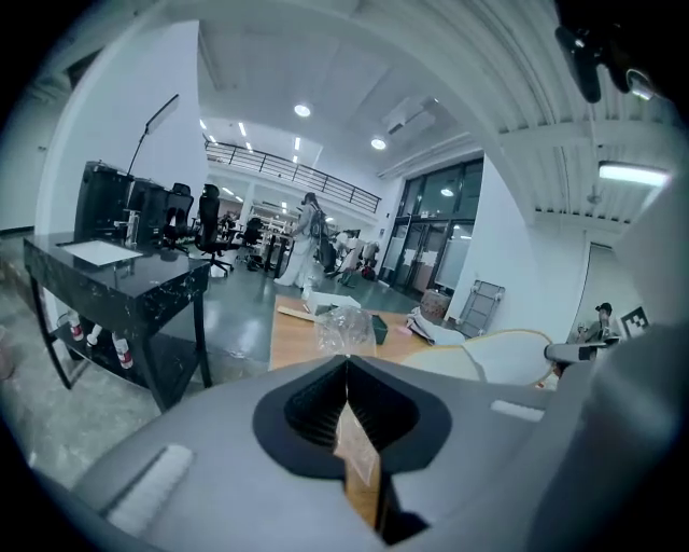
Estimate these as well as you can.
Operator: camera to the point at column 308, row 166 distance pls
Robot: 554 cm
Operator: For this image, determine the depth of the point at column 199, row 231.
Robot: 164 cm
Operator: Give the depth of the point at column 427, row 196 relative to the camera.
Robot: 479 cm
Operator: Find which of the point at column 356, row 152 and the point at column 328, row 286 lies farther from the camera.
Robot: the point at column 356, row 152
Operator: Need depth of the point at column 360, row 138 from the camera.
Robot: 488 cm
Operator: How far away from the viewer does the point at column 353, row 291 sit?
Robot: 356 cm
